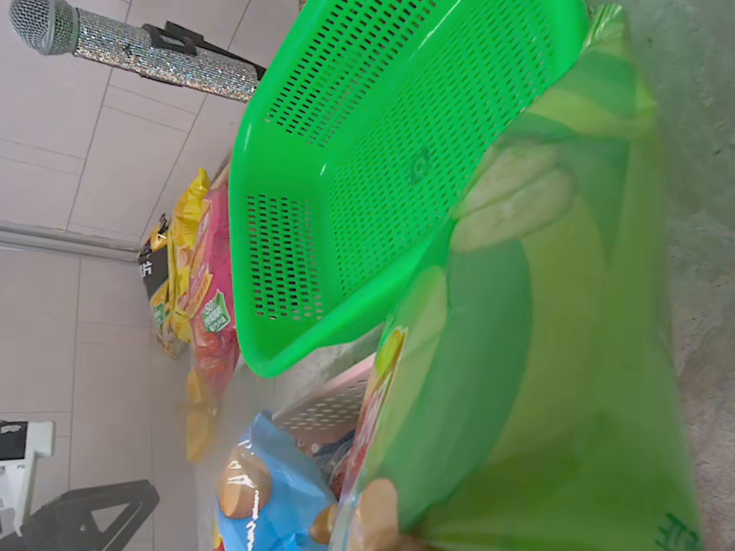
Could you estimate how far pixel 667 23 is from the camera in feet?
0.960

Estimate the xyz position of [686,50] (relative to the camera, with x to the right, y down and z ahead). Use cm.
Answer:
(17.0, -11.1, 28.3)

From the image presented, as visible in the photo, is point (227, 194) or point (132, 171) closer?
point (227, 194)

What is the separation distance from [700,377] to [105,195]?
0.880 metres

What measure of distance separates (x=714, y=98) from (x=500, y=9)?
17.8 centimetres

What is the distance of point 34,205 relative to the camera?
876mm

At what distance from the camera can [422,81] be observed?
0.460m

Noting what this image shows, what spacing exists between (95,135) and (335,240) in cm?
45.8

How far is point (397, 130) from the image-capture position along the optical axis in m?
0.481

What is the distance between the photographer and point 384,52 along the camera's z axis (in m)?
0.482

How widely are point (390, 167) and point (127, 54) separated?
272 millimetres

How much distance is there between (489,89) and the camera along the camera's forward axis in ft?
1.293

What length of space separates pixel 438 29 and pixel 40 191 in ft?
2.329

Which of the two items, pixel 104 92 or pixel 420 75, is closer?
pixel 420 75

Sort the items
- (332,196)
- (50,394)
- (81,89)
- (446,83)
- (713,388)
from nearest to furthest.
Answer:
(713,388) → (446,83) → (332,196) → (81,89) → (50,394)

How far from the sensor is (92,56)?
0.501 meters

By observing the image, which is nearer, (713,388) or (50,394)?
(713,388)

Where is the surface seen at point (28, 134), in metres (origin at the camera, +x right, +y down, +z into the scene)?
(-0.478, -0.185, 0.756)

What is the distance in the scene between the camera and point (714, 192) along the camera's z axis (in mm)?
264

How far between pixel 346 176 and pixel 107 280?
619 millimetres

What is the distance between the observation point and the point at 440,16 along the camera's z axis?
0.446 m

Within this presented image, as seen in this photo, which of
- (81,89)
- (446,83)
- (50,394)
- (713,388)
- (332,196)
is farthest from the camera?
(50,394)

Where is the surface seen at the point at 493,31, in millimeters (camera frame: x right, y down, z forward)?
(94, -169, 398)
